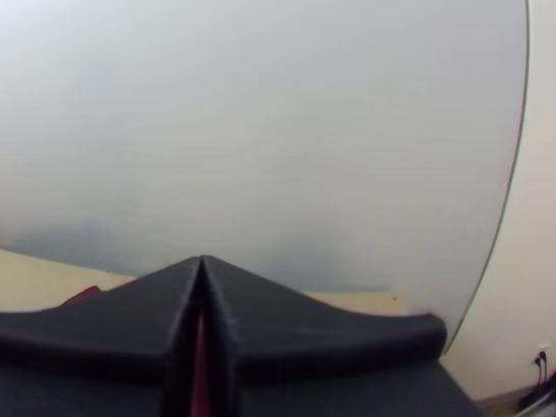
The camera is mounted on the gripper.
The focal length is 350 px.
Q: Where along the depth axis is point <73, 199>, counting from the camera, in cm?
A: 78.6cm
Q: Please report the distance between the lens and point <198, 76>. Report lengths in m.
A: 0.650m
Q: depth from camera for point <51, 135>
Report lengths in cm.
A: 71.1cm
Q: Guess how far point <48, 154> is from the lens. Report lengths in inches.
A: 28.9in
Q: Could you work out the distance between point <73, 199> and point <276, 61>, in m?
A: 0.609m
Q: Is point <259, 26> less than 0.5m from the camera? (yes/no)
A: no
